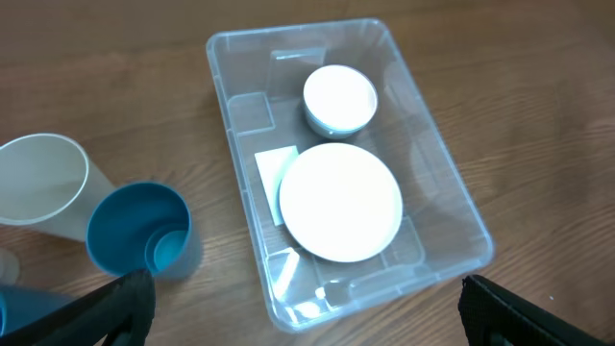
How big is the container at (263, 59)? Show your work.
True size ~ 38.2 cm
Edge pixels: (293, 26), (388, 300)
Size in pixels = sqrt((388 - 293)**2 + (300 - 26)**2) = 290 px
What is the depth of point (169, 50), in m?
0.564
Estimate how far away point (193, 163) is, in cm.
49.1
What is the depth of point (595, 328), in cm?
49.4
